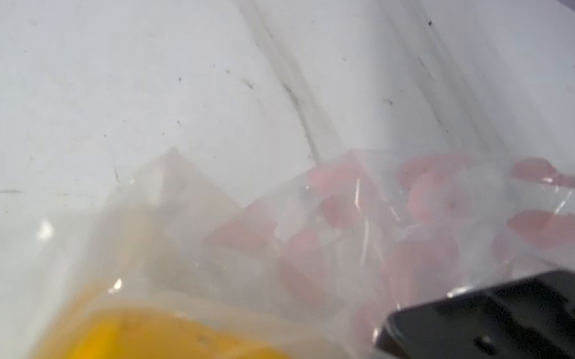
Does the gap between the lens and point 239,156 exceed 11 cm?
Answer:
Yes.
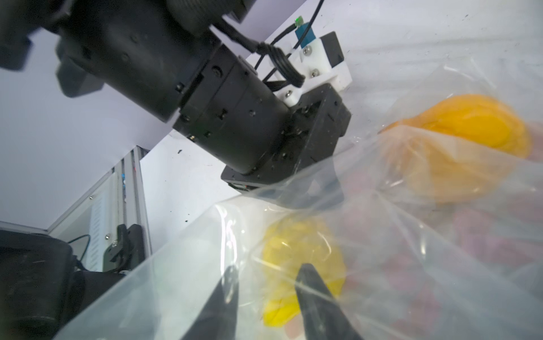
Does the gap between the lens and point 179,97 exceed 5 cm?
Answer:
Yes.
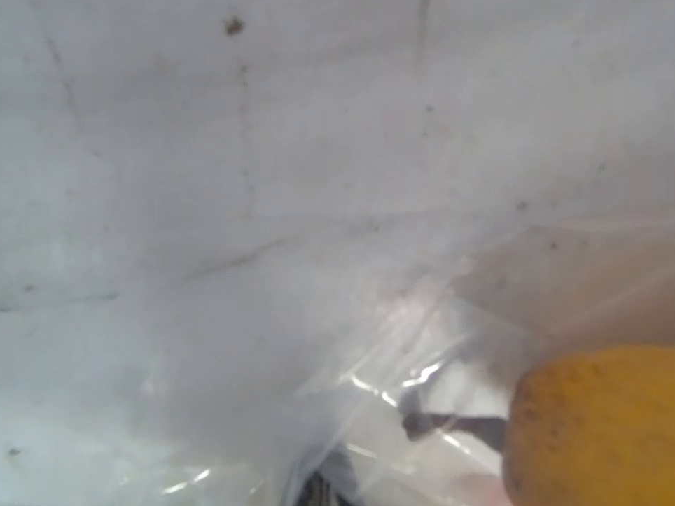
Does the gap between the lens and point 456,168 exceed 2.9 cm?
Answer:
Yes.
